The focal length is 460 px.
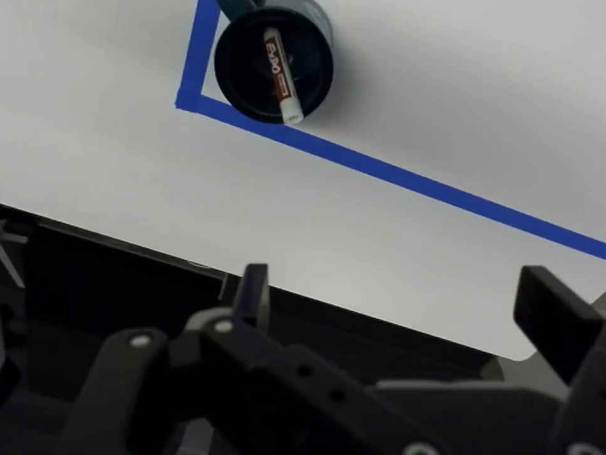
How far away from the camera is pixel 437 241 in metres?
0.621

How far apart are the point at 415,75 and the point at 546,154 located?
183 millimetres

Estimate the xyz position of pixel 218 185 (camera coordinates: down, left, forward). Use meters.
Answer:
(-0.054, 0.108, 0.591)

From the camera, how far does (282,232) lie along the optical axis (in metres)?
0.632

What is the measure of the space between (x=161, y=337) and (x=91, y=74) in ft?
1.602

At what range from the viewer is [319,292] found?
0.702 meters

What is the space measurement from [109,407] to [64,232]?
91.6 cm

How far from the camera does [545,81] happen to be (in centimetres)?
47.9

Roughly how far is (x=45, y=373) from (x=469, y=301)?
42.05 inches

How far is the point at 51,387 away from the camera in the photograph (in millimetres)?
1225

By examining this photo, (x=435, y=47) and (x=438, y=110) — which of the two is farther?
(x=438, y=110)

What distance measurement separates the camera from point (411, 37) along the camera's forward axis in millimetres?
462

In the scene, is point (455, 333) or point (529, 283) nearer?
point (529, 283)

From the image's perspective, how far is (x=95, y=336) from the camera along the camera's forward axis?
1.070 m

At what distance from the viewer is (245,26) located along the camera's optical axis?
0.383 meters

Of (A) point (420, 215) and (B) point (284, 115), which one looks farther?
(A) point (420, 215)

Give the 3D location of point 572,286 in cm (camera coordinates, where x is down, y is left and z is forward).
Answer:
(8.3, -37.7, 64.9)

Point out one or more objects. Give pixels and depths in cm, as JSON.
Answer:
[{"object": "dark blue-green mug", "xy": [247, 66], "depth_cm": 44.4}, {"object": "marker", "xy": [279, 71], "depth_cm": 41.6}]
